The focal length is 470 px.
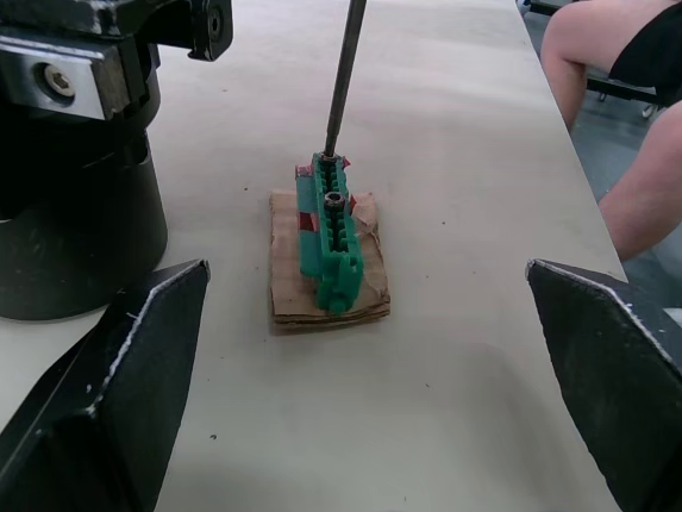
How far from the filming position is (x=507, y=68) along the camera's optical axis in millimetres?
227

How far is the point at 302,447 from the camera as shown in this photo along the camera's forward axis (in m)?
0.089

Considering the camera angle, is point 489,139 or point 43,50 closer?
point 43,50

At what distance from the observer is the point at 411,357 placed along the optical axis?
105 millimetres

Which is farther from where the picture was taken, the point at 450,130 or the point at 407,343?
the point at 450,130

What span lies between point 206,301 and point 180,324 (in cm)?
2.5

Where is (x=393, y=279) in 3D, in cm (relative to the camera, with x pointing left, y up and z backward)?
(-1.3, -0.6, -12.1)

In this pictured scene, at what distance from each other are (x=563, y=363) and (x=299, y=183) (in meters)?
0.074

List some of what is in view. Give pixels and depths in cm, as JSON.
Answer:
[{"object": "small green-and-brown block", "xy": [330, 249], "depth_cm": 10.4}]

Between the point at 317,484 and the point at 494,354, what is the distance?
49mm

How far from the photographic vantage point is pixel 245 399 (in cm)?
9.4

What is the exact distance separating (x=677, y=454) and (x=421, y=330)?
0.185 feet

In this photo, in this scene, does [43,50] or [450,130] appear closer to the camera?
[43,50]

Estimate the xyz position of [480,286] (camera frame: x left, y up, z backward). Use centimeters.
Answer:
(-3.6, -0.8, -12.1)

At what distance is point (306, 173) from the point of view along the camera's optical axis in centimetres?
12.8

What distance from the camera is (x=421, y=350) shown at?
4.19 inches

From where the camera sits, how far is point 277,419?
0.092 meters

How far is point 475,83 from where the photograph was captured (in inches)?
8.27
